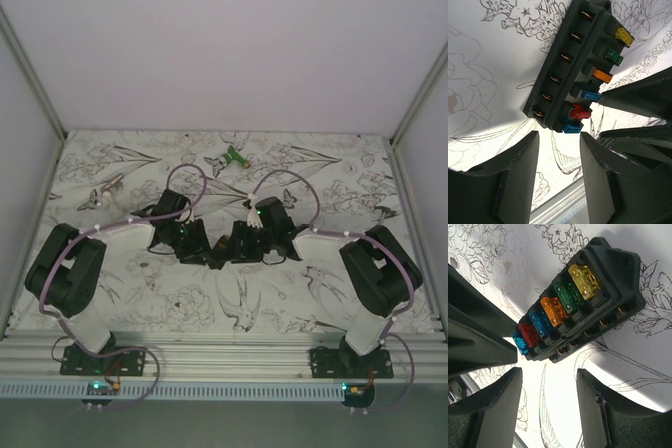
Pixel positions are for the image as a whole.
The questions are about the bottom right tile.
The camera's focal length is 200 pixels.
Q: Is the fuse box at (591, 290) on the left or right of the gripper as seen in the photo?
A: Right.
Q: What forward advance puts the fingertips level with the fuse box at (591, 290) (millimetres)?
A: Approx. 7 millimetres.
